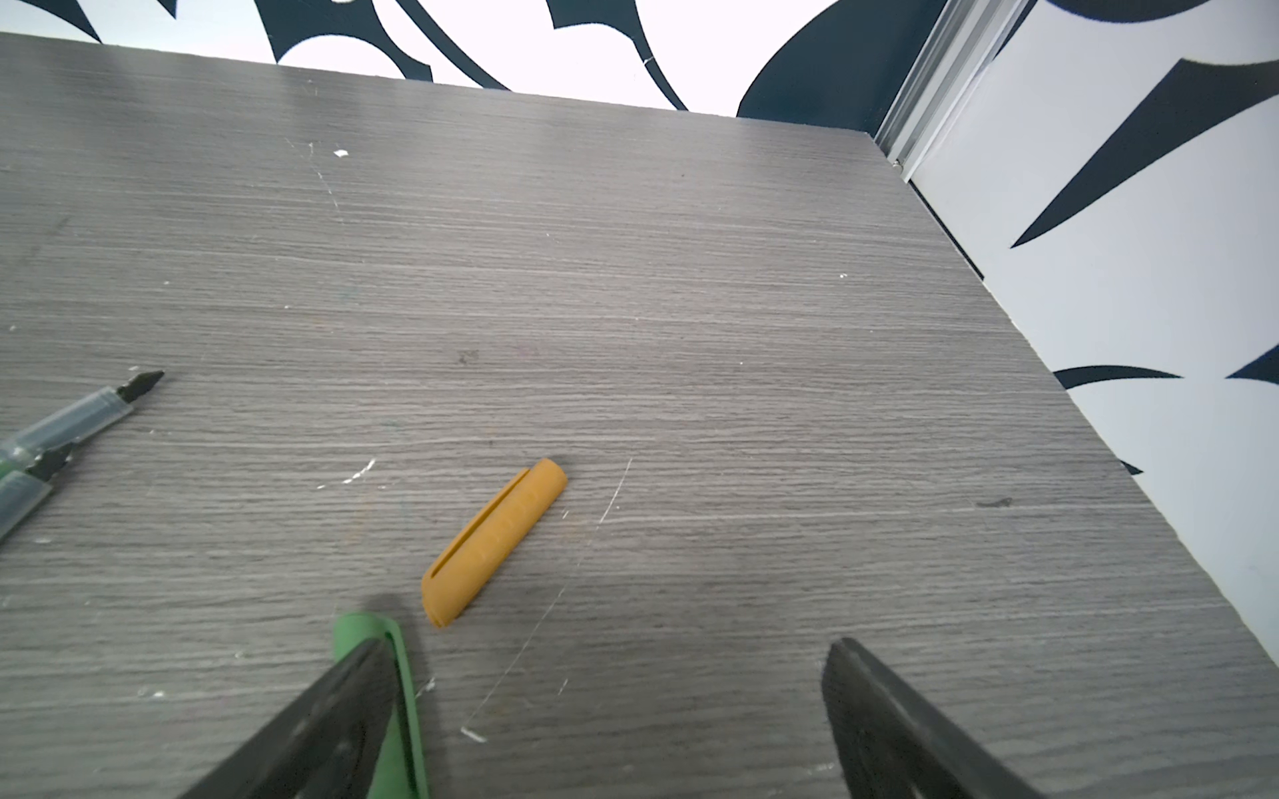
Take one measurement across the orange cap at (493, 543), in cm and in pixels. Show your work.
Physical size ≈ 1.7 cm
Edges: (469, 523), (507, 555)
Apparent size = √((507 - 469)² + (555 - 523)²) = 50 px
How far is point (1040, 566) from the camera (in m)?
0.179
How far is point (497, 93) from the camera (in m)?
0.358
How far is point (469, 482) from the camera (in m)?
0.166
